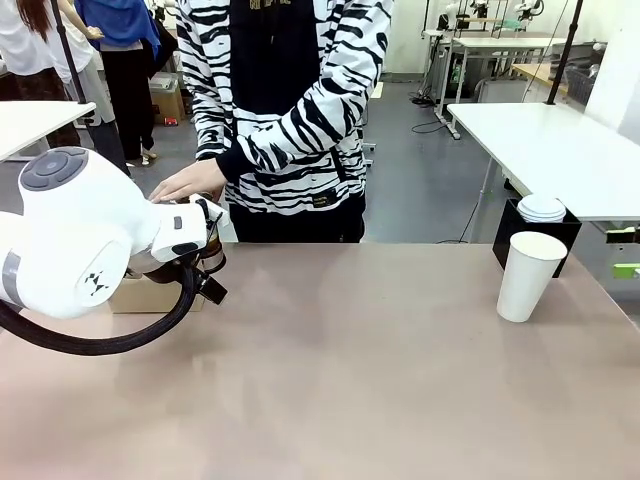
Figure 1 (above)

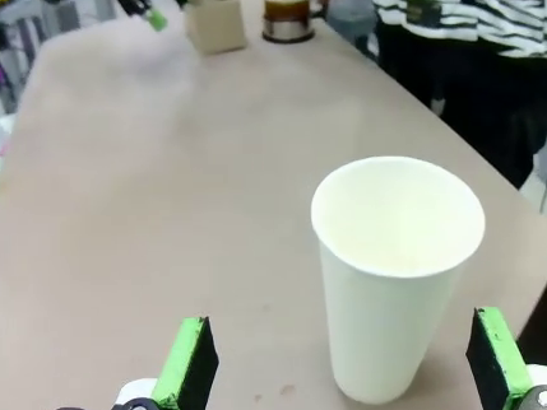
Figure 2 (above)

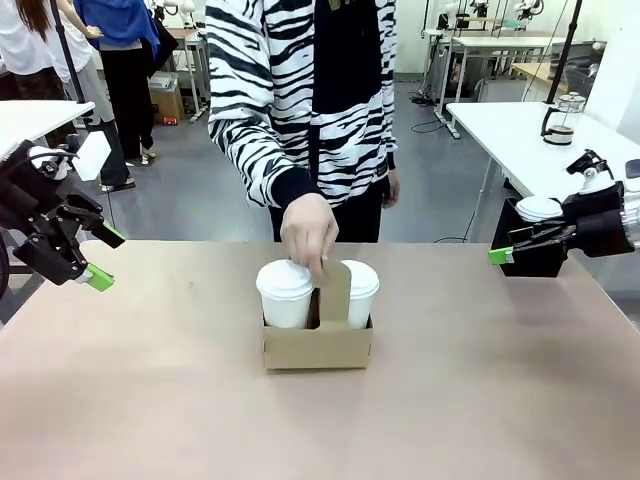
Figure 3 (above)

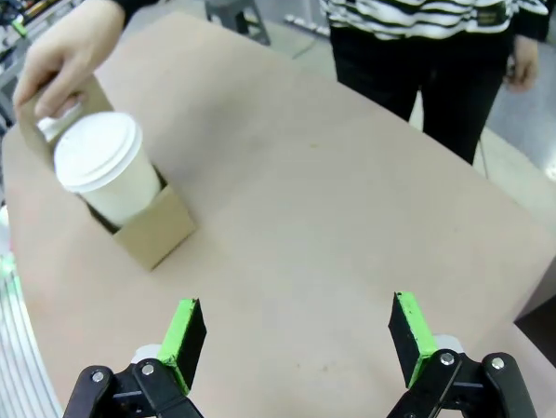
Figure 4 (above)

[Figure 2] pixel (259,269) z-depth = 420 millimetres
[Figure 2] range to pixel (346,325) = 246 millimetres
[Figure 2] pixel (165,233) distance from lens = 465 millimetres
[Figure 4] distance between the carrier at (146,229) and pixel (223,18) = 2157 millimetres
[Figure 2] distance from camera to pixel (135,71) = 775 millimetres
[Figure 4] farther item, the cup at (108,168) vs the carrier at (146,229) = The carrier
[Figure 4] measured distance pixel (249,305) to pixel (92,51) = 296 millimetres
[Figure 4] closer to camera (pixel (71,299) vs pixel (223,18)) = Pixel (71,299)
